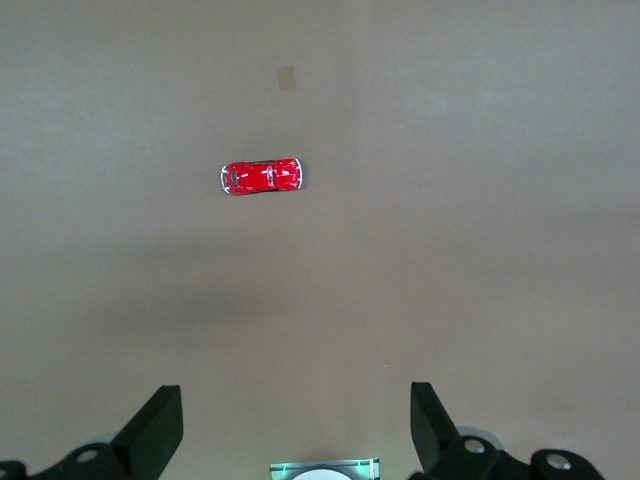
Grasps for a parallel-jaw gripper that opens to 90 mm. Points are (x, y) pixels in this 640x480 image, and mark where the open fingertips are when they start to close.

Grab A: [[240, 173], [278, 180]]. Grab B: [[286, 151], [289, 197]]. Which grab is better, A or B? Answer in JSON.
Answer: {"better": "B", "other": "too_narrow"}

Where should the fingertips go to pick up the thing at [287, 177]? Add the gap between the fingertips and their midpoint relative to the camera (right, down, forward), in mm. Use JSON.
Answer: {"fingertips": [[260, 154], [265, 199]], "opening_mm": 65, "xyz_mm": [-87, -98, 567]}

